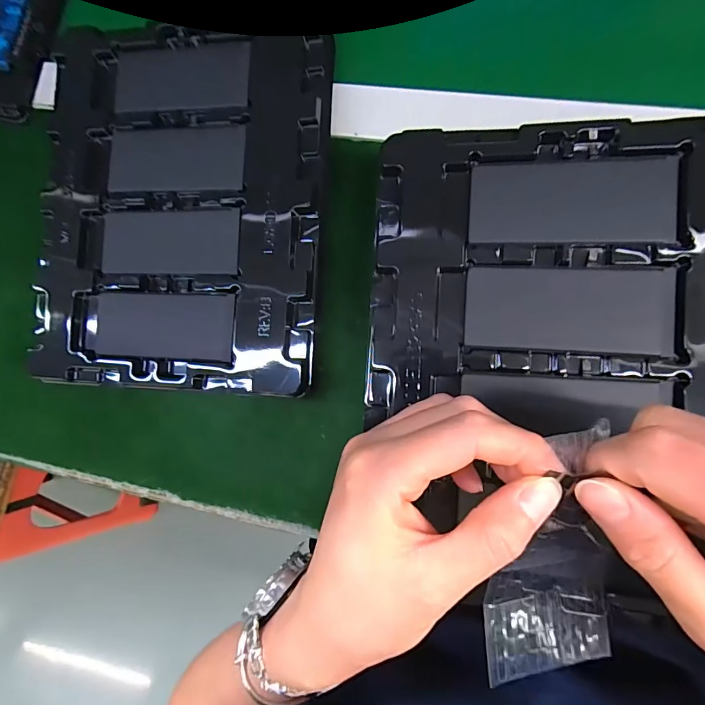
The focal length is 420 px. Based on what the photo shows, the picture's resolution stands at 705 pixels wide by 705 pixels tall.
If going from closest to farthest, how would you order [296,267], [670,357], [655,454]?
[655,454] < [670,357] < [296,267]

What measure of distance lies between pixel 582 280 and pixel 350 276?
0.154 m

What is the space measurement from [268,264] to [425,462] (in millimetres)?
193

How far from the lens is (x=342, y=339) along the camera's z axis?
0.321 meters

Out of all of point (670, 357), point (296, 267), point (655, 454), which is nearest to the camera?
point (655, 454)

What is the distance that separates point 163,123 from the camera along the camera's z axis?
0.316 meters

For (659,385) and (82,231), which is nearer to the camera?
(659,385)

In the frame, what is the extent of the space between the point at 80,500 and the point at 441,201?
107.8 cm

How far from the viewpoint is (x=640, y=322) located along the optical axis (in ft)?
0.762

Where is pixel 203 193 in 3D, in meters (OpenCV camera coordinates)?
(-0.109, -0.117, 0.311)

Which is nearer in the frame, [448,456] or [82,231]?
[448,456]

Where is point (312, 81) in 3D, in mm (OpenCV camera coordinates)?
(-29, -195, 304)

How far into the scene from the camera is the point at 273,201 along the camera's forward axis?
297mm

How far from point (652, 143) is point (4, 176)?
0.491 metres

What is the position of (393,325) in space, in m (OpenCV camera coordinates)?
(0.024, -0.016, 0.254)

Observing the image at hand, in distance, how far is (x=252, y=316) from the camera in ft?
0.971

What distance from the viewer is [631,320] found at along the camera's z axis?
23.4cm

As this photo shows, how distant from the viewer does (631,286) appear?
0.770 feet

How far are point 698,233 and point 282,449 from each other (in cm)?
28.8

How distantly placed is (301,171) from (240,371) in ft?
0.482

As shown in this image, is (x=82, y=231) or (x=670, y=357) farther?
(x=82, y=231)

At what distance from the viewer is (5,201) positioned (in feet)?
1.235

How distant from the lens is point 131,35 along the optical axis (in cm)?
32.3
